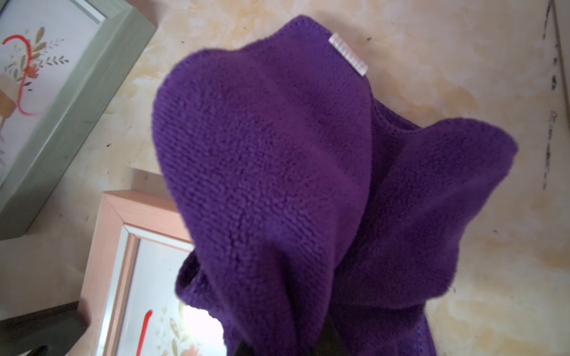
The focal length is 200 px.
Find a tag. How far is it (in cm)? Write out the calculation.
Position in the image: (359, 66)
Endpoints: (331, 35), (365, 72)
Span in the image = √((365 − 331)² + (72 − 35)²) = 50 px
Physical span ≈ 2.6 cm
Distance = focal length × physical span ÷ span in the image = 200 × 2.6 ÷ 50 = 10.4 cm
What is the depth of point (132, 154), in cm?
15.5
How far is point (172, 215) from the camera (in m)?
0.133
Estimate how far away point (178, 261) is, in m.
0.138
